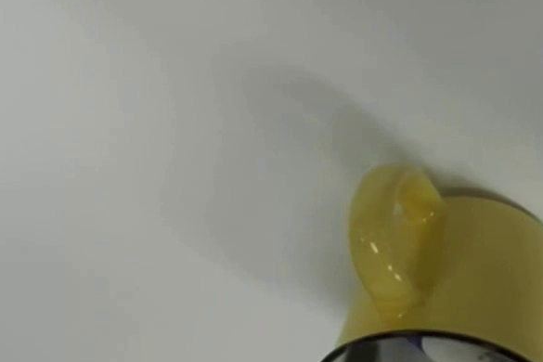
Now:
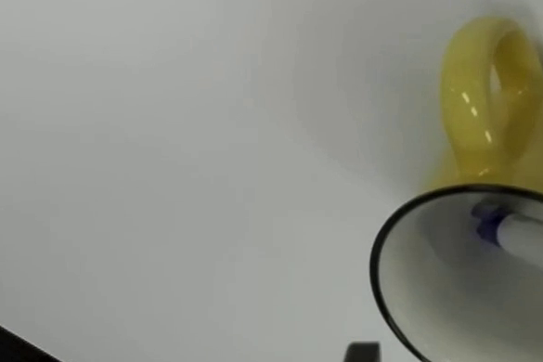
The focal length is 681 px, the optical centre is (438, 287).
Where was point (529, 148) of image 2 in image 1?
[438, 282]
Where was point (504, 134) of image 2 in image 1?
[413, 271]
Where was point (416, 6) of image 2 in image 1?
[314, 146]
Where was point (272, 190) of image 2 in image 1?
[197, 315]
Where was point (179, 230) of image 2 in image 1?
[106, 361]
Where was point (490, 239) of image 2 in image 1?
[416, 344]
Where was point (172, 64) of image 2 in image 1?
[79, 214]
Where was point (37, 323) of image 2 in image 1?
out of view
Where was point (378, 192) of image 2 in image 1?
[302, 306]
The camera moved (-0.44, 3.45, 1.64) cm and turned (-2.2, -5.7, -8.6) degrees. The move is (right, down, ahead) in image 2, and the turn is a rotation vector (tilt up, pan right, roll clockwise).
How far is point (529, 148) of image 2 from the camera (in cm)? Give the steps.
Same point in image 1: (438, 282)
Lens distortion: small
Corrected for the turn = (438, 282) rotated by (2.2, 5.7, 8.6) degrees = (508, 261)
Disparity in y = 261 - 148 = 113 px
Pixels from centre = 261 - 287 = -26 px
Depth = (focal length * move down - pixels from centre * move ahead) / disparity = (681 * 3.45 - (-26) * 1.64) / 113 = (2349.45 - (-42.64)) / 113 = 2392.09 / 113 = 21.2 cm
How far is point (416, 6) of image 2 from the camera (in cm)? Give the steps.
Same point in image 1: (314, 146)
Lens distortion: small
Corrected for the turn = (314, 146) rotated by (2.2, 5.7, 8.6) degrees = (406, 108)
Disparity in y = 108 - 6 = 102 px
Pixels from centre = 108 - 287 = -179 px
Depth = (focal length * move down - pixels from centre * move ahead) / disparity = (681 * 3.45 - (-179) * 1.64) / 102 = (2349.45 - (-293.56)) / 102 = 2643.01 / 102 = 25.9 cm
